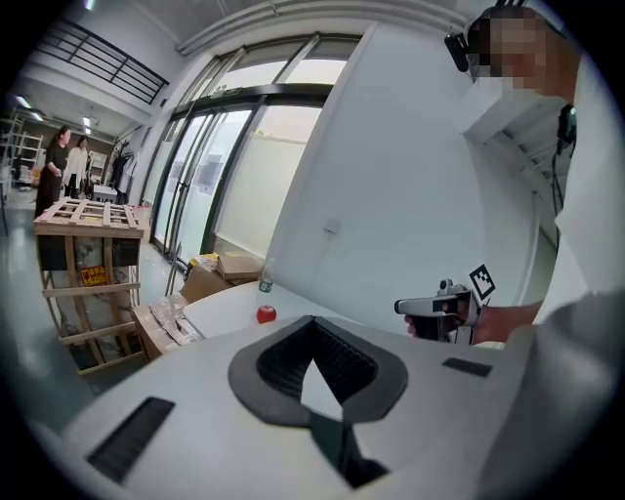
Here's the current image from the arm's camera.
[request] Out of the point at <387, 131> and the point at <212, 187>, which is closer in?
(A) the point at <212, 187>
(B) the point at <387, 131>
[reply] (B) the point at <387, 131>
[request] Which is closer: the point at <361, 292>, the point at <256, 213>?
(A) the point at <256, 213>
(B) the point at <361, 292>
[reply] (B) the point at <361, 292>
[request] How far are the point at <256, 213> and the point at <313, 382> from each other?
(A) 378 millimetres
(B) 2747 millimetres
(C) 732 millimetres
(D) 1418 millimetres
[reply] (D) 1418 millimetres
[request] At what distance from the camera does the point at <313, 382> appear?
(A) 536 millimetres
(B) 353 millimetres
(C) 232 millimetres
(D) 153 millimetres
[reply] (B) 353 millimetres
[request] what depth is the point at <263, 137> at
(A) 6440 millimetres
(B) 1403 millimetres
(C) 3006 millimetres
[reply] (B) 1403 millimetres
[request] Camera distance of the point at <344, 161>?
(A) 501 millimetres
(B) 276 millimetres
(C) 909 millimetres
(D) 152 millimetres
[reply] (C) 909 millimetres
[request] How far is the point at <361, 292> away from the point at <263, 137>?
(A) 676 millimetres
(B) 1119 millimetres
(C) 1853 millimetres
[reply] (C) 1853 millimetres
